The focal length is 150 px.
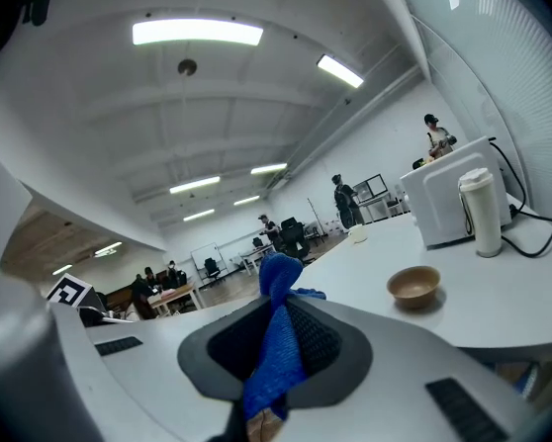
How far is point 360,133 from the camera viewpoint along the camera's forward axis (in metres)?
3.153

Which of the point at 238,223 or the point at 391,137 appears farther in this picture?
the point at 238,223

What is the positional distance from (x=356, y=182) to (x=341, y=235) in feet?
5.080

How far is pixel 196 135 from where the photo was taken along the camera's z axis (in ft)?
8.901

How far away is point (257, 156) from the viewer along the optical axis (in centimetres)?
435.0

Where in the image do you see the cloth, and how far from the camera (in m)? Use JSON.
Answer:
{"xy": [278, 347], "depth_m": 0.076}

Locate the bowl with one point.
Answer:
[414,286]

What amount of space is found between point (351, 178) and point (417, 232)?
3.741 m

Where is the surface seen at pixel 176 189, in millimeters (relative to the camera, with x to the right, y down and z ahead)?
(-2104, -669, 2826)

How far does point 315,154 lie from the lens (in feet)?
14.125

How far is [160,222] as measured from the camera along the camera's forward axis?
4786 mm

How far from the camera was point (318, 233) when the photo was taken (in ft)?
15.801

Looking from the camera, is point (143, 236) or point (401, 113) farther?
point (143, 236)

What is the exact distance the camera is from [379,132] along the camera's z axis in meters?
2.765

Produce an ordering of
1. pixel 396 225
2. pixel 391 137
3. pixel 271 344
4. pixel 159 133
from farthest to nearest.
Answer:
pixel 391 137 > pixel 159 133 > pixel 396 225 > pixel 271 344

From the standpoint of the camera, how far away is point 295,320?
0.087 meters

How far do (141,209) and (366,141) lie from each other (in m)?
6.463

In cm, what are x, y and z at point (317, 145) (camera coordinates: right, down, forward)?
(117.7, -217.5, 398.5)

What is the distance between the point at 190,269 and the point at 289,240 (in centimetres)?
441.1
